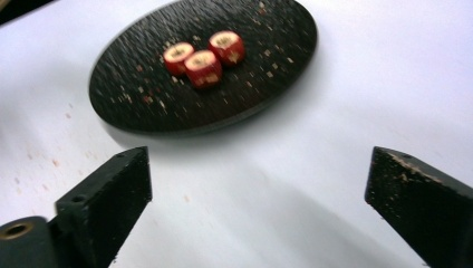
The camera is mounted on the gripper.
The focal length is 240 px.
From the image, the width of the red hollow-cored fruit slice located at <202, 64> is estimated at 27 millimetres.
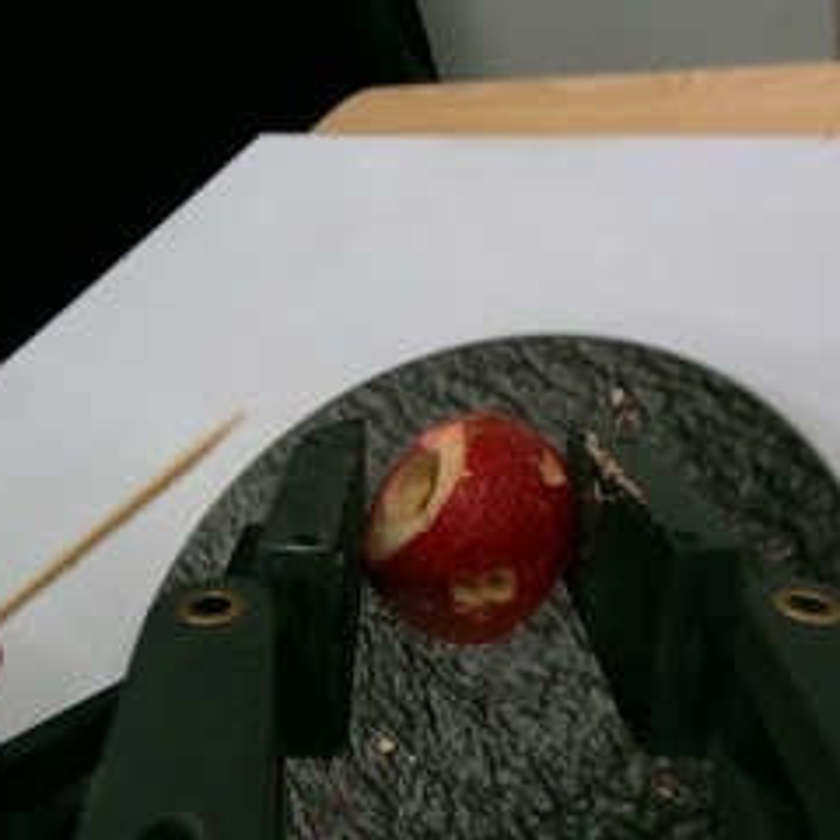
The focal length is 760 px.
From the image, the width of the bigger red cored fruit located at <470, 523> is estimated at 25 millimetres.
